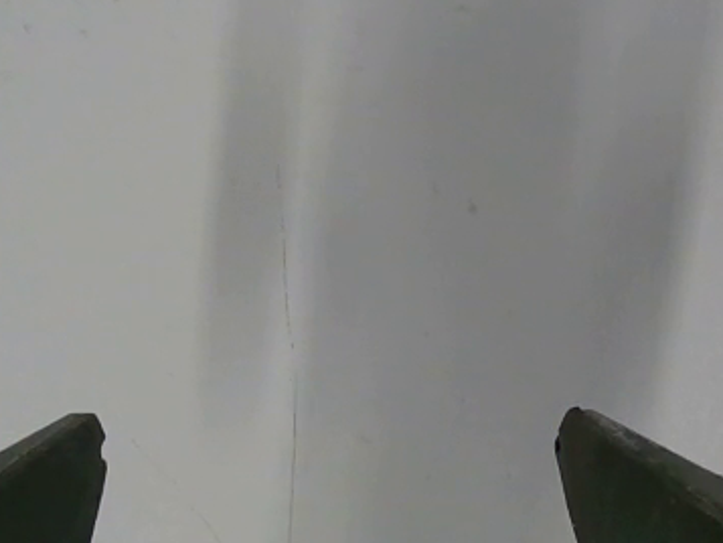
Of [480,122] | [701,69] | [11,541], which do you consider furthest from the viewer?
[480,122]

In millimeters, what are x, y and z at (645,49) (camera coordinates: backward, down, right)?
(-240, -65, 83)

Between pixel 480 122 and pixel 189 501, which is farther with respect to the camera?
pixel 189 501

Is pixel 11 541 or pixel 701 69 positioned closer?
pixel 11 541

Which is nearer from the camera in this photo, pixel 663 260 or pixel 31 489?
pixel 31 489

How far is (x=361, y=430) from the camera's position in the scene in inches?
10.47

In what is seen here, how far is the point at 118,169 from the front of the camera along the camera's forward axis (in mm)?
300

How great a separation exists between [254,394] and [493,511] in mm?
92

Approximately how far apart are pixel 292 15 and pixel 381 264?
0.091 m

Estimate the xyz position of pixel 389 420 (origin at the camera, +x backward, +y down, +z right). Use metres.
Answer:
(-0.263, 0.050, 0.009)

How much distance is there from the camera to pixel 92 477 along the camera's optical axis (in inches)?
5.51

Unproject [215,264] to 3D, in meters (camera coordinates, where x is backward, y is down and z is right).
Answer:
(-0.285, -0.002, -0.053)

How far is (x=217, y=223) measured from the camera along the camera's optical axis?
0.285 m

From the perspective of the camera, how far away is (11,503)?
104 millimetres

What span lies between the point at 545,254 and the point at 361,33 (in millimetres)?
95

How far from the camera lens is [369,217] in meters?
0.266

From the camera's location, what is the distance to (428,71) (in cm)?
26.1

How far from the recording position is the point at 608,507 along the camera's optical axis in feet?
0.401

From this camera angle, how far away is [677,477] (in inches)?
4.12

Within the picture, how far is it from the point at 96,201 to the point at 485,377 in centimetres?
16.1

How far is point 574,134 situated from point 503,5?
47mm

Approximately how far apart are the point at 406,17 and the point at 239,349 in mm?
125

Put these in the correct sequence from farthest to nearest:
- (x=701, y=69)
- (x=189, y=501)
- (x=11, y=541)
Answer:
(x=189, y=501) > (x=701, y=69) > (x=11, y=541)
